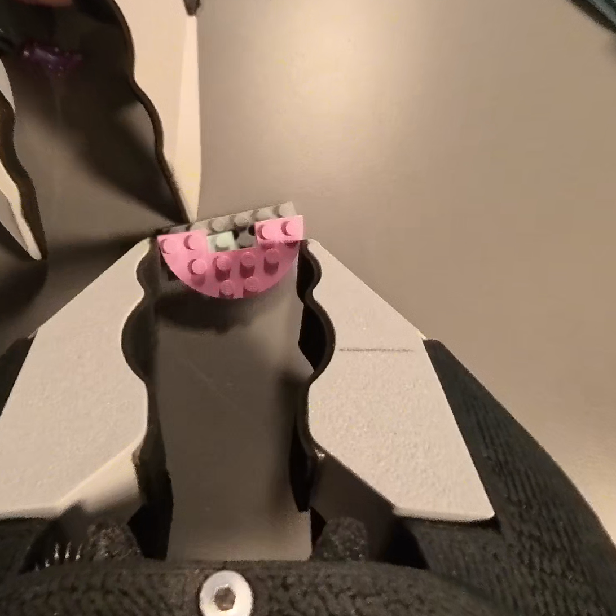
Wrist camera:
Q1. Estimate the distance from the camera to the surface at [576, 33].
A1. 203 mm

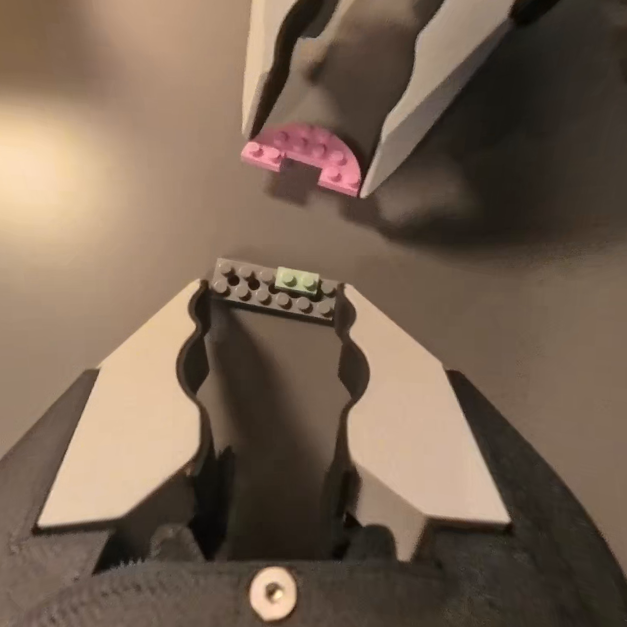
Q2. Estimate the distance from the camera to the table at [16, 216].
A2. 148 mm

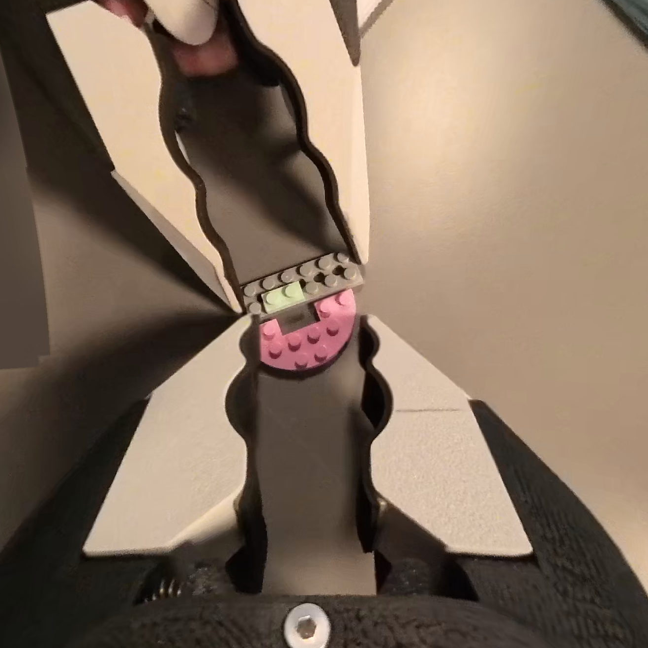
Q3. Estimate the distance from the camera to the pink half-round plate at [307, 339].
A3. 154 mm

